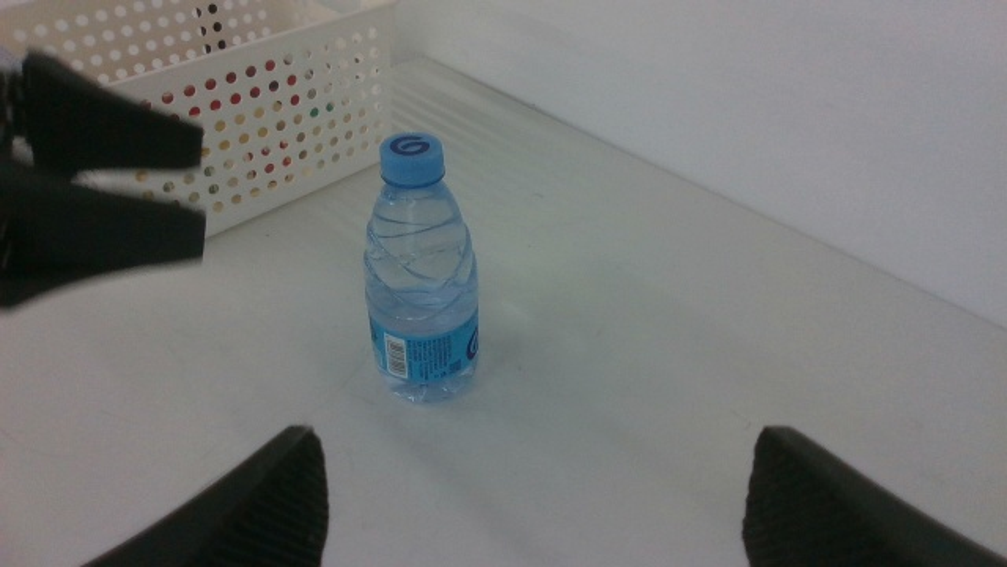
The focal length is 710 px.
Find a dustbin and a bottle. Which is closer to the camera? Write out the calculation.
Dustbin: at (238, 95), depth ≈ 50.3 cm
Bottle: at (422, 274), depth ≈ 37.3 cm
Compare the depths: 37.3 < 50.3
Closer to the camera: bottle
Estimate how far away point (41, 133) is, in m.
0.295
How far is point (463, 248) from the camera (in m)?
0.384
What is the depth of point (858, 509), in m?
0.087
